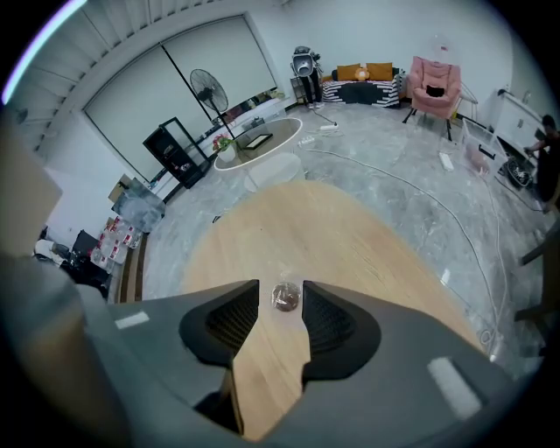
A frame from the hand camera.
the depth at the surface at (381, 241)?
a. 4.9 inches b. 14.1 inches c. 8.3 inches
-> c.
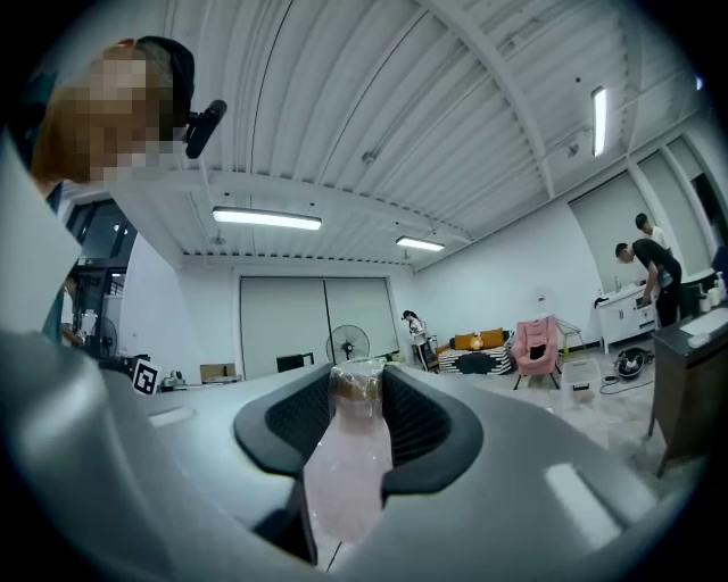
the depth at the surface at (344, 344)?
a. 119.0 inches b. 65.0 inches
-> a.
